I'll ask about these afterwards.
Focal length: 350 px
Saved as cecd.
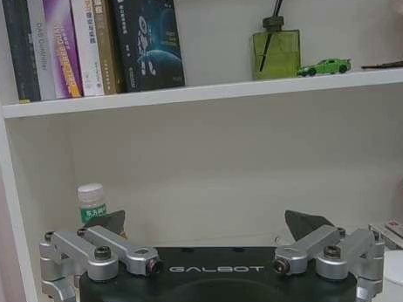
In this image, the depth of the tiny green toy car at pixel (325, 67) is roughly 0.516 m.
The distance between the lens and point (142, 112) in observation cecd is 0.701 m.
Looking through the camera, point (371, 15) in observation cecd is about 0.690 m away.
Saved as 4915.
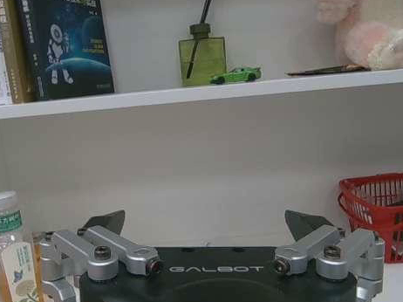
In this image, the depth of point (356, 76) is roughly 0.478 m.
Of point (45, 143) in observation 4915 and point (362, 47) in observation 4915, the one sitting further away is point (45, 143) in observation 4915.
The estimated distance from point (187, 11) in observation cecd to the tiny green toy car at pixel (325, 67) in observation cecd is 0.304 m.
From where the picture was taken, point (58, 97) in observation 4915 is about 0.536 m away.
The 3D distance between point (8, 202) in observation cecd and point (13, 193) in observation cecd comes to 0.021 m.
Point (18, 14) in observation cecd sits 0.502 m from the camera.
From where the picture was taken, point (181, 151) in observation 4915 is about 0.733 m away.
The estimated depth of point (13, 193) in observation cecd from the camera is 0.486 m.
